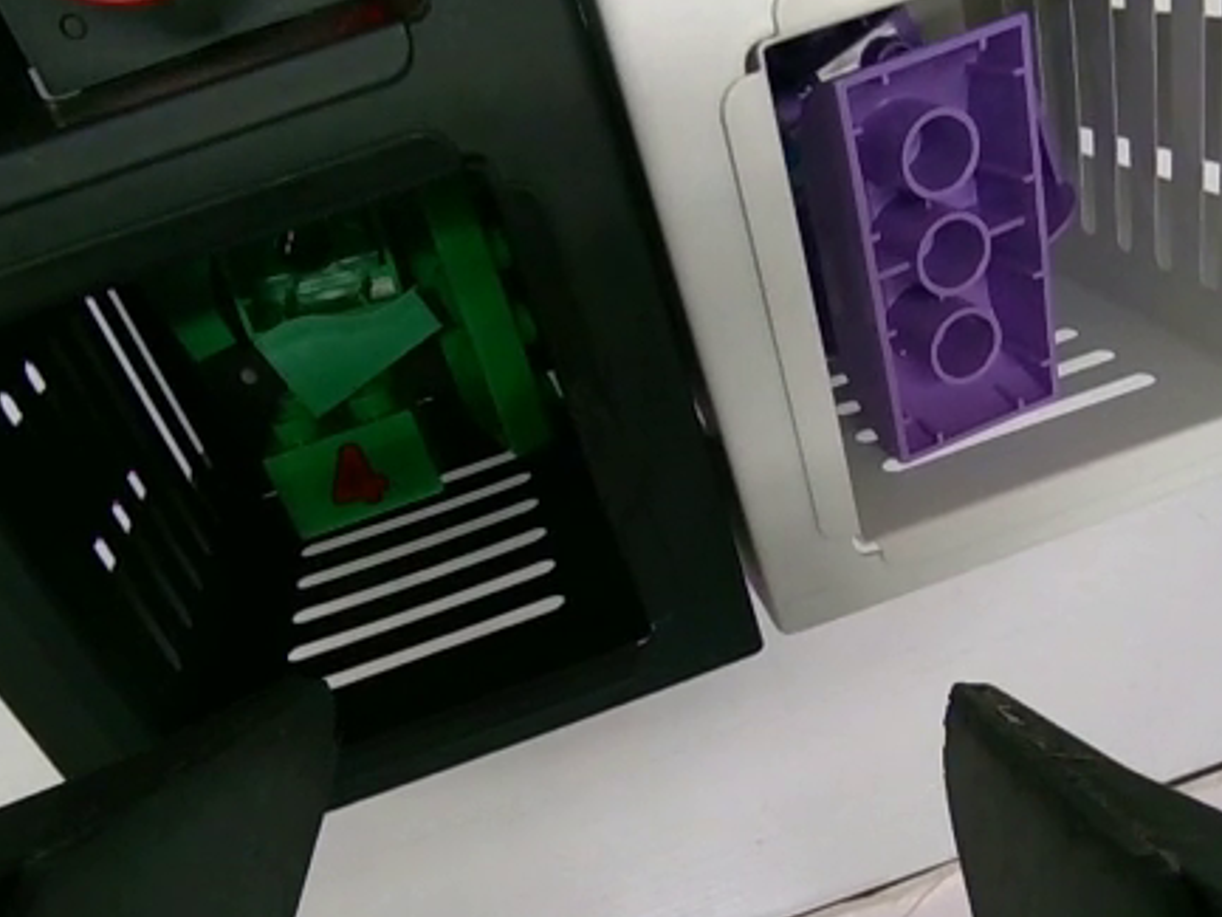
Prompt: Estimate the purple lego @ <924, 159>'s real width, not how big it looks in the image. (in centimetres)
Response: To grasp the purple lego @ <924, 159>, the gripper must open about 3.6 centimetres.

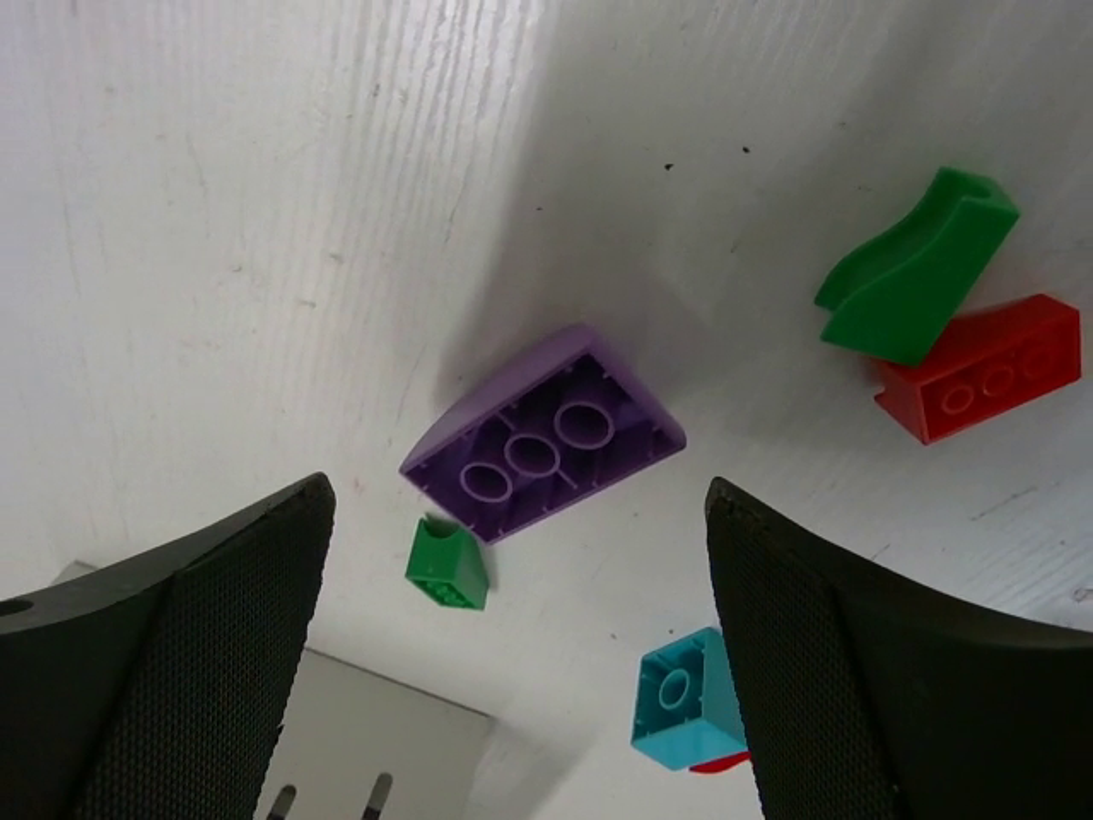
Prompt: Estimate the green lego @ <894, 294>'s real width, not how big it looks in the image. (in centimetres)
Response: To grasp the green lego @ <894, 294>, the gripper must open about 2.0 centimetres.

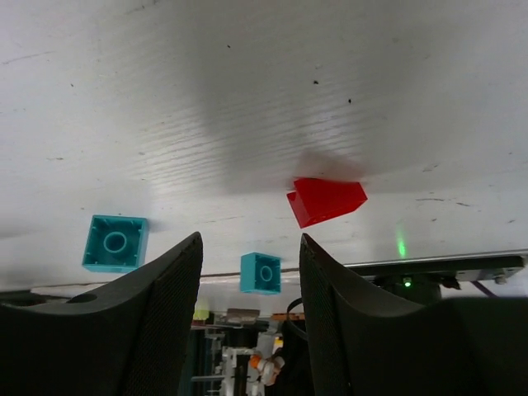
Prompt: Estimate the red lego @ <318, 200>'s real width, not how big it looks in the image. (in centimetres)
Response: To grasp the red lego @ <318, 200>, the gripper must open about 2.0 centimetres.

